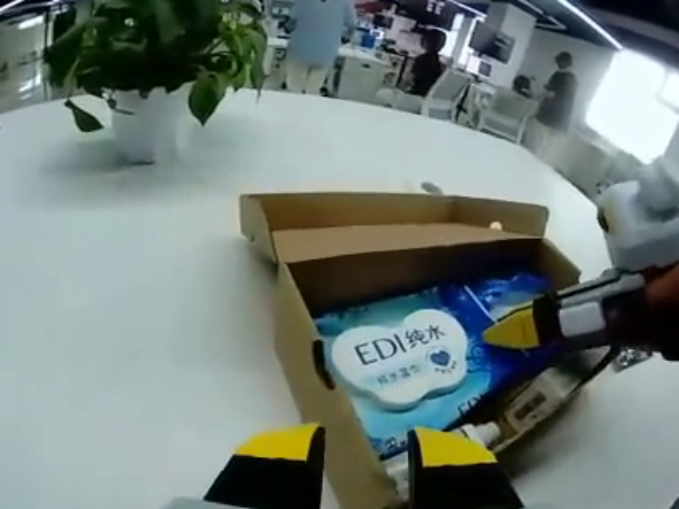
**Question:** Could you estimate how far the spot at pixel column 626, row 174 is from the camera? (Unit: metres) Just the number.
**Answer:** 2.95

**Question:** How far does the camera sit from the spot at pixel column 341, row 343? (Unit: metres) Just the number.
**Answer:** 0.24

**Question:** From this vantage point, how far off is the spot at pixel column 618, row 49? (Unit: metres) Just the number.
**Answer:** 2.91

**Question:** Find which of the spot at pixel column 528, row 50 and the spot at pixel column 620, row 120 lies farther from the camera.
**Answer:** spot at pixel column 528, row 50

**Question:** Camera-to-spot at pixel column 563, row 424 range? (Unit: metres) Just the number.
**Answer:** 0.24

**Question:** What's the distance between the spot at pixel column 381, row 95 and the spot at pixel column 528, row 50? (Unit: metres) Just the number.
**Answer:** 3.75

